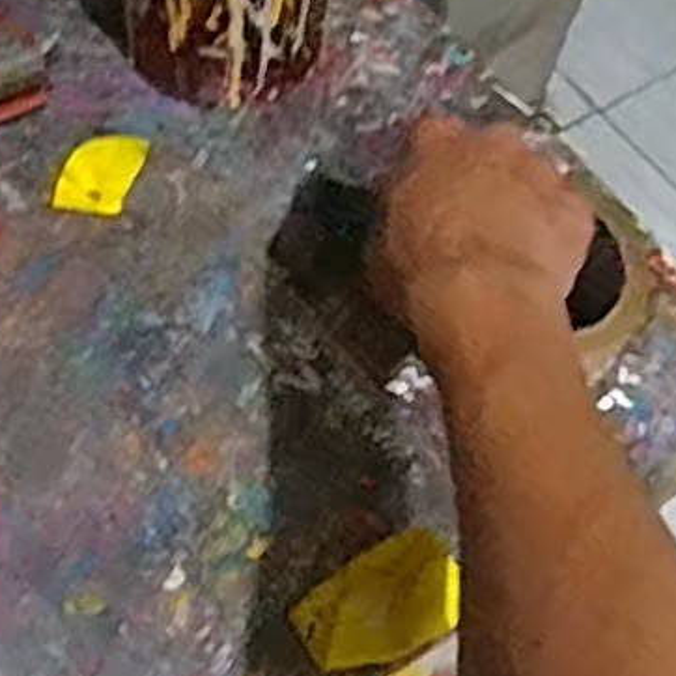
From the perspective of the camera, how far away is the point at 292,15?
0.580 metres

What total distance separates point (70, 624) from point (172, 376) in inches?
4.80

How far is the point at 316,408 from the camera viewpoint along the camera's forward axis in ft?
1.730

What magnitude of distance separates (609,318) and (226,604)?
197 millimetres

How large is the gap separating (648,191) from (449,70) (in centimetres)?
80.3

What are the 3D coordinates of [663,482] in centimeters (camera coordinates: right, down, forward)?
(14.0, 6.4, 53.6)

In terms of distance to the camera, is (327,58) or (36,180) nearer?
(36,180)

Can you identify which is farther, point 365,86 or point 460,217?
point 365,86

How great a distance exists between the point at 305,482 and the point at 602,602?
212mm

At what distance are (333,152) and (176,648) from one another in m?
0.264

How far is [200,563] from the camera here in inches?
19.29

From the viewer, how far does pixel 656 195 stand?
4.589 ft

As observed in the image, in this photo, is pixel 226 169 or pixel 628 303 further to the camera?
pixel 226 169

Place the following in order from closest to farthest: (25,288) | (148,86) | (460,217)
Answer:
(460,217)
(25,288)
(148,86)

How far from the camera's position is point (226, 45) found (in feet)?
1.893

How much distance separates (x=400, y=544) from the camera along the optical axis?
1.587 feet

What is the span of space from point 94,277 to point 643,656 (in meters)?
0.332

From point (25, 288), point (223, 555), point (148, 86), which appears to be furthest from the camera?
point (148, 86)

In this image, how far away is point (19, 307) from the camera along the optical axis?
1.772ft

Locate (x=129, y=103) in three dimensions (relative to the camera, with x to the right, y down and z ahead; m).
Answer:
(-0.105, -0.118, 0.601)

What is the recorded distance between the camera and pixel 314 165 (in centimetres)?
60.1

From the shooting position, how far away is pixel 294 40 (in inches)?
23.49

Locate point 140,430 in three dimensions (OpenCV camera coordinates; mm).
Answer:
(-87, 41, 517)
